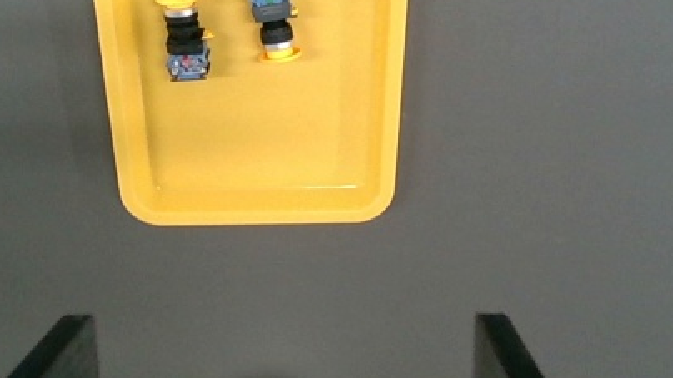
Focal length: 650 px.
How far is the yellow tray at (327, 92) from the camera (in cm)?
57.1
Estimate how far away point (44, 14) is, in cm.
57.8
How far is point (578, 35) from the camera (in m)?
0.609
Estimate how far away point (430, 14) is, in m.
0.594
